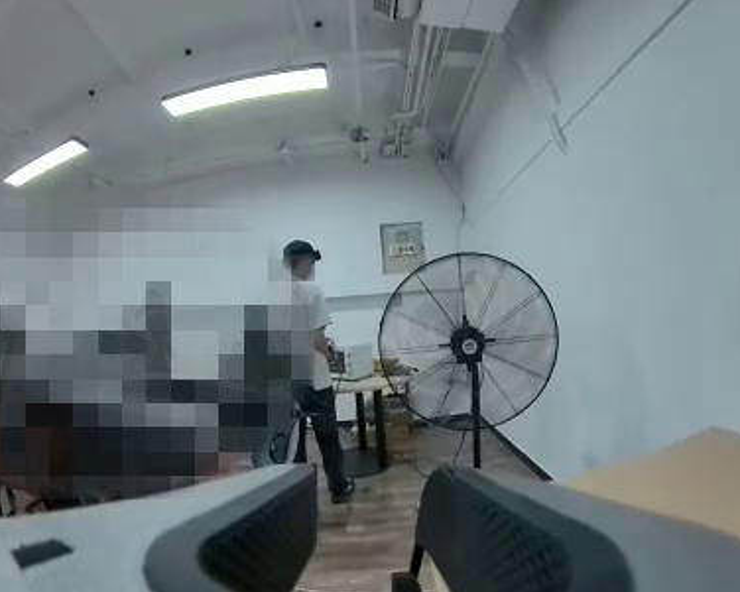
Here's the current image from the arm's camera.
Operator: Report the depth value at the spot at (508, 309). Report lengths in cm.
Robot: 121.6 cm.
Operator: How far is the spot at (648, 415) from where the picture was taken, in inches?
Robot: 35.2 in.
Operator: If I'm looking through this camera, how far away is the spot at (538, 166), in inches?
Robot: 67.7 in.
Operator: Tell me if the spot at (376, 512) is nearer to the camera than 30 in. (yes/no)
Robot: No.
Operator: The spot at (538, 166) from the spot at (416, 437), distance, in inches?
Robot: 102.0 in.
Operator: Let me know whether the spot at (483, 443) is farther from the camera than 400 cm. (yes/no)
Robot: No.
